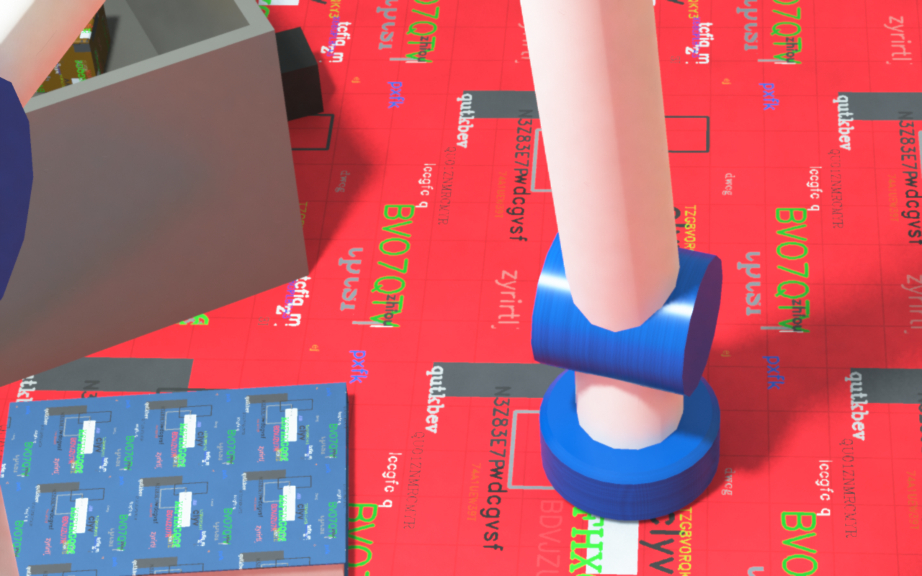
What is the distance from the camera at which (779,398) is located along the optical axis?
4.253 ft

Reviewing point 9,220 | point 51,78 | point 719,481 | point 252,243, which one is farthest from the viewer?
point 51,78

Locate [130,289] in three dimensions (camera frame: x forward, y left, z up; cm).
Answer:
(132.7, 17.1, -0.1)

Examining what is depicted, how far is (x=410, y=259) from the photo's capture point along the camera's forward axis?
1.382 m

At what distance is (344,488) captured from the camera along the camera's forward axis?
4.102 ft

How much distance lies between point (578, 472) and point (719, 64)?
344 mm

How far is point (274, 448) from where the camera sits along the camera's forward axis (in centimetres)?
127.1

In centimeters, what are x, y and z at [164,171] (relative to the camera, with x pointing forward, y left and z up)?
(128.6, 14.8, 5.8)

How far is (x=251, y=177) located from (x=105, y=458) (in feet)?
0.531

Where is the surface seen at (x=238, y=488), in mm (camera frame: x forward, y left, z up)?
(1254, 109, -98)

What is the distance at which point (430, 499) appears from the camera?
4.143ft

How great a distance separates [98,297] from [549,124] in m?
0.353

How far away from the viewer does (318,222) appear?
1.406 meters

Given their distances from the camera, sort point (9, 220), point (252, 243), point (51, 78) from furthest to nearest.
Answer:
point (51, 78), point (252, 243), point (9, 220)

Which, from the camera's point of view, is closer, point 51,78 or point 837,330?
point 837,330

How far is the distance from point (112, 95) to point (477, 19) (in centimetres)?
33.9

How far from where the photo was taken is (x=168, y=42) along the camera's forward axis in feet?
4.817

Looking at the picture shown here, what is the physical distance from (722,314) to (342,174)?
0.235 meters

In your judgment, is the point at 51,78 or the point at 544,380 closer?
the point at 544,380

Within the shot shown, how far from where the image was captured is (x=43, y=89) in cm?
149.0

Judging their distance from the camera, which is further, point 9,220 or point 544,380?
point 544,380

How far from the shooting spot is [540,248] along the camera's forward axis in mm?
1382

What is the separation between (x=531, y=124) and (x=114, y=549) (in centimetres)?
37.1
